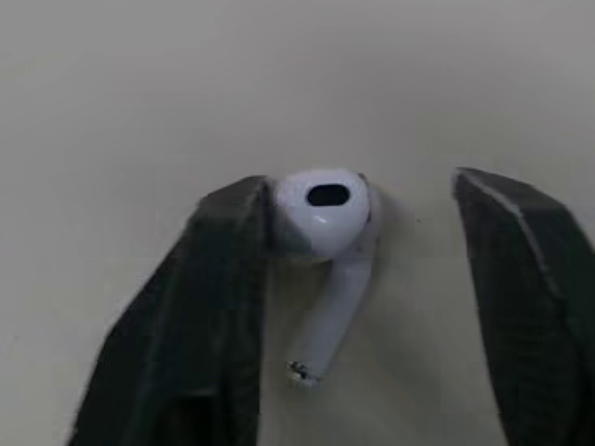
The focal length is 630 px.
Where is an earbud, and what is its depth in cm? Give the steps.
Position in the image: (328, 208)
Edge pixels: (324, 171), (335, 351)
Apparent size = √((335 - 324)² + (351 - 171)²) = 180 px
Physical size ≈ 2.8 cm
Depth = focal length × physical size / apparent size = 630 × 2.8 / 180 = 9.8 cm
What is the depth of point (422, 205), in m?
0.109
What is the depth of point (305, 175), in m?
0.099
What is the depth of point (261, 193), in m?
0.091
